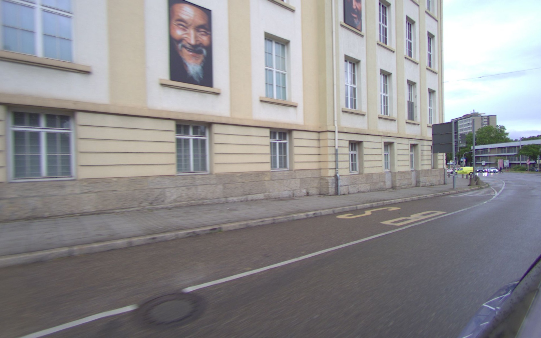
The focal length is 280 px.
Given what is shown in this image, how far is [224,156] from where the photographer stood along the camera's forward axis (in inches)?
452

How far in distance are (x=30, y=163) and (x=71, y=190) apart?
1365 mm

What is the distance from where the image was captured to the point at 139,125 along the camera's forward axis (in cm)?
937

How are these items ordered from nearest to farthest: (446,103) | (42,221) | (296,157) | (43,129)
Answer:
(42,221), (43,129), (296,157), (446,103)

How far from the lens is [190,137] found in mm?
10926

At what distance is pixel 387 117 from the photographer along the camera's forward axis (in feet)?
62.6

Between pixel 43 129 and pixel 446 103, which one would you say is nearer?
pixel 43 129

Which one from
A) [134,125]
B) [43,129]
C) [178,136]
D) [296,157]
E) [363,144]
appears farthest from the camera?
[363,144]

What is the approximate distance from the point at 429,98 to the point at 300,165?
52.5ft

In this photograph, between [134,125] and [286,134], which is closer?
[134,125]

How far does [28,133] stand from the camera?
7.90 metres

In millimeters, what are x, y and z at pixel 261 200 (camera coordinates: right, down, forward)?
(-236, 1421, 12066)

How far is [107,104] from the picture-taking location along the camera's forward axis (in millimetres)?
8716

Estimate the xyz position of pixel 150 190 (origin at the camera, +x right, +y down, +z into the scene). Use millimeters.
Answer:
(-3955, 797, 9487)

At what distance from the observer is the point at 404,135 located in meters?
20.2

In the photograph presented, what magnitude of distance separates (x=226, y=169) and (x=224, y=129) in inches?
62.5

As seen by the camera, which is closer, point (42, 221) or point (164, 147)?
point (42, 221)

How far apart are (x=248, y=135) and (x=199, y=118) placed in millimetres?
2427

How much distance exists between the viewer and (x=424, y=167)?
22458mm

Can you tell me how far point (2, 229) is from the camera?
6334 mm

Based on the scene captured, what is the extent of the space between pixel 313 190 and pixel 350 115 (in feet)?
16.5

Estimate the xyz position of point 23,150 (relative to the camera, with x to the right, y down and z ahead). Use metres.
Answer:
(-6.91, -0.42, 7.95)

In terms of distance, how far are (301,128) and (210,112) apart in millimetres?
5105
